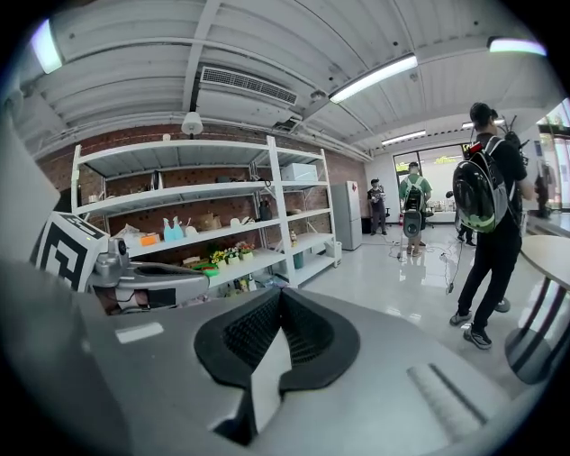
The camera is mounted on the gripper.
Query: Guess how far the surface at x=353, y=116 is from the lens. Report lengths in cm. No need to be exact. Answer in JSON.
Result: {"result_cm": 206}
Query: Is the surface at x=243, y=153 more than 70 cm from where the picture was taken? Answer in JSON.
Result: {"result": true}
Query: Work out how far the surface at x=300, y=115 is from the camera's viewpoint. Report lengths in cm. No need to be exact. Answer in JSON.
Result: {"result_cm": 183}
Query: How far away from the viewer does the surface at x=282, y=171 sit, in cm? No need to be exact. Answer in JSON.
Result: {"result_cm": 172}
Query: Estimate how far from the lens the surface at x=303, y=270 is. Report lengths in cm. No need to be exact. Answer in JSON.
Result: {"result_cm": 177}
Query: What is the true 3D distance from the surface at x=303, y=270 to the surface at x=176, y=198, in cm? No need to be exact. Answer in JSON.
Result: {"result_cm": 168}
